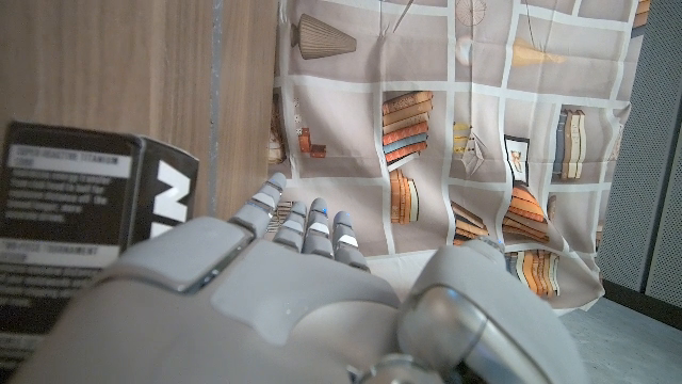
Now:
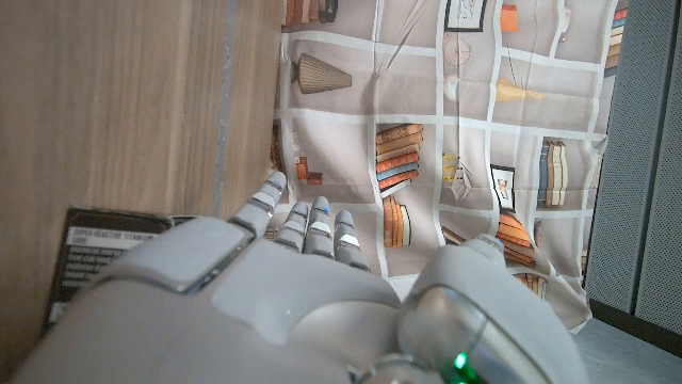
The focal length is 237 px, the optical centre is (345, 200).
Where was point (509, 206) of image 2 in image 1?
[523, 179]
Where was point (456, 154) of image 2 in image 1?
[468, 123]
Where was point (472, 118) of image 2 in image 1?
[486, 85]
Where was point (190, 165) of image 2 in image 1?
[177, 113]
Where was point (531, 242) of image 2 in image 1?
[544, 217]
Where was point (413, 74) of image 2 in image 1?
[423, 36]
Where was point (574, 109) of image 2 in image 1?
[597, 74]
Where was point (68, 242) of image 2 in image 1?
[10, 164]
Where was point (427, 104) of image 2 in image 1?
[438, 69]
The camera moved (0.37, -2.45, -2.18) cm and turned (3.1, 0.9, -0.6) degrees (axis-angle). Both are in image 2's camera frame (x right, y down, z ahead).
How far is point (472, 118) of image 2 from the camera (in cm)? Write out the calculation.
Match in image 1: (486, 85)
Lens distortion: small, but non-square pixels can throw off triangulation
Estimated depth ≈ 56.0 cm
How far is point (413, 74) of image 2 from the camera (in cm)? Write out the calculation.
Match in image 1: (423, 36)
Lens distortion: small, but non-square pixels can throw off triangulation
Estimated depth ≈ 54.6 cm
